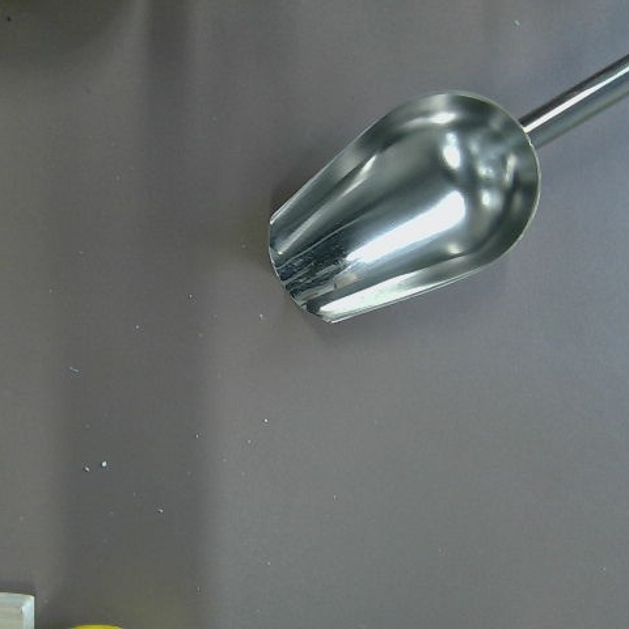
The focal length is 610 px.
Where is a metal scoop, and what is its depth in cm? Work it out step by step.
Position in the image: (430, 195)
Opposite edges: (449, 93), (508, 249)
Size in the image = √((508 − 449)² + (249 − 93)²) = 167 px
Real size ≈ 8.9 cm
Distance = focal length × real size / size in the image = 610 × 8.9 / 167 = 32.5 cm
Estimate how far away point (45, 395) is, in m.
0.37
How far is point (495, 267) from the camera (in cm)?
35.4
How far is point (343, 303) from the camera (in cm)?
34.8
